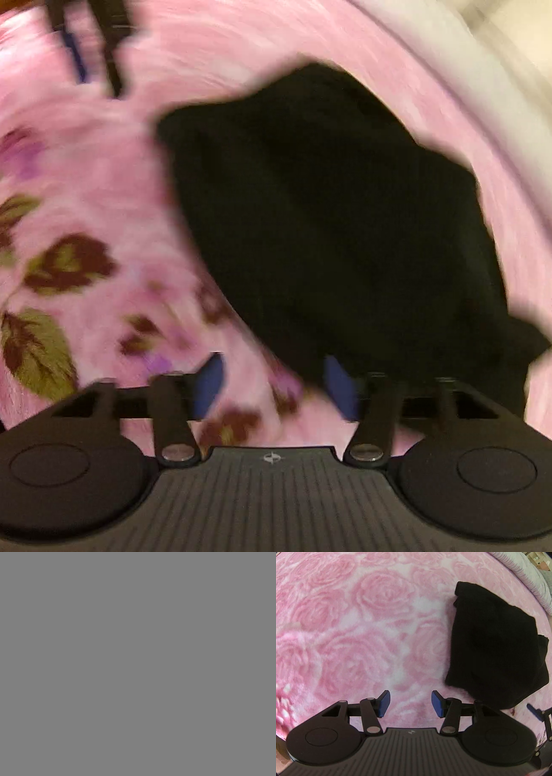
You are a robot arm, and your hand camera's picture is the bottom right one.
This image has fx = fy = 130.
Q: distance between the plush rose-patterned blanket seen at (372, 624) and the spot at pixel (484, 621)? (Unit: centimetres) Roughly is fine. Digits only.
19
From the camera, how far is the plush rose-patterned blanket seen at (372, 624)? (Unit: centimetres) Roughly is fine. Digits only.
19
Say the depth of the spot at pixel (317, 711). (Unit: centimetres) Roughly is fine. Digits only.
14
